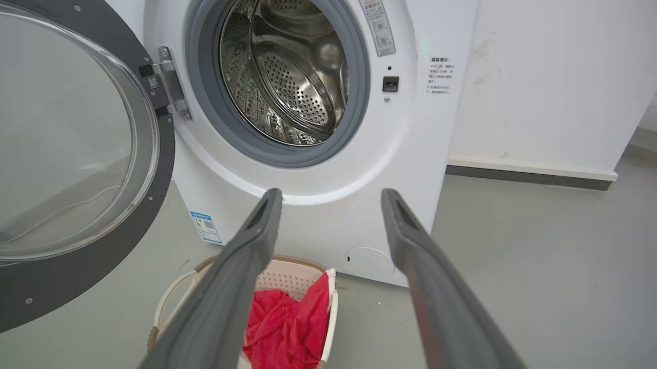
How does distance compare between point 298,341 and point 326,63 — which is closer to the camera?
point 298,341

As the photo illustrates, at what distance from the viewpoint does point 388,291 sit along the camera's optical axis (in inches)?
24.78

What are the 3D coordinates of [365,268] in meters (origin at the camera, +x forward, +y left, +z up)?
(0.603, -0.093, -0.204)

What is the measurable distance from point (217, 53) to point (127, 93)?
179 mm

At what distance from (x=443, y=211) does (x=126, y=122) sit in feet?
2.878

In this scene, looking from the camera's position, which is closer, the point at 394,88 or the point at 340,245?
the point at 394,88

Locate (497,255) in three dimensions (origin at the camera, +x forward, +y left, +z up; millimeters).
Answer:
(695, -476, -202)

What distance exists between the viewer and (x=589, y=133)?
0.808 metres

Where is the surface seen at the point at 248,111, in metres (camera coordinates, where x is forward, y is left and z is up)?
(0.628, 0.193, 0.177)

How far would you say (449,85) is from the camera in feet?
1.111

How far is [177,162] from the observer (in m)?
0.600

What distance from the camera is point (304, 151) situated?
49.7 cm

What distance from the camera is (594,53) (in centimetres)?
69.8

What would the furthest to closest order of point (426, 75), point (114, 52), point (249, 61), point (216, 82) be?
point (249, 61)
point (216, 82)
point (114, 52)
point (426, 75)

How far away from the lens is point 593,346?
48.3cm

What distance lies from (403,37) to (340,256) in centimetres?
46.4

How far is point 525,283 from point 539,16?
0.747 metres

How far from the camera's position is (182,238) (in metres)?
0.831

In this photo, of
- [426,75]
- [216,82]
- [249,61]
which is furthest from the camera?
[249,61]

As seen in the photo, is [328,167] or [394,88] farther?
[328,167]

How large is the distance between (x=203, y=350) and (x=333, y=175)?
0.450 meters

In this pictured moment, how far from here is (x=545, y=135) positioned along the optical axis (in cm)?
85.4

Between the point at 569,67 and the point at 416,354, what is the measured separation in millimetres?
926
